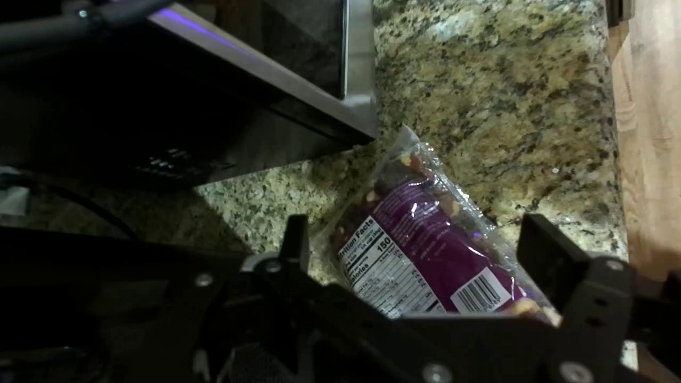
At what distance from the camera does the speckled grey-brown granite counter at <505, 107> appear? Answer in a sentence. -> Looking through the camera, the speckled grey-brown granite counter at <505, 107> is about 31.8 cm away.
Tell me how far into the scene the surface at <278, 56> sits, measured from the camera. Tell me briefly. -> The surface at <278, 56> is at a depth of 25.5 cm.
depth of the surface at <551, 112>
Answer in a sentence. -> From where the picture was taken, the surface at <551, 112> is about 29.7 cm away.
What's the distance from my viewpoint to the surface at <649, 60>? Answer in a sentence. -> In camera coordinates, the surface at <649, 60> has a depth of 99.4 cm.
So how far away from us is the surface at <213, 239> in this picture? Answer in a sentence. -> The range from the camera to the surface at <213, 239> is 51.1 cm.
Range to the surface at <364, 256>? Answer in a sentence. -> The range from the camera to the surface at <364, 256> is 32.8 cm.
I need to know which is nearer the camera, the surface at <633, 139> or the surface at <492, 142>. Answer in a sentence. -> In the comparison between the surface at <633, 139> and the surface at <492, 142>, the closer to the camera is the surface at <492, 142>.
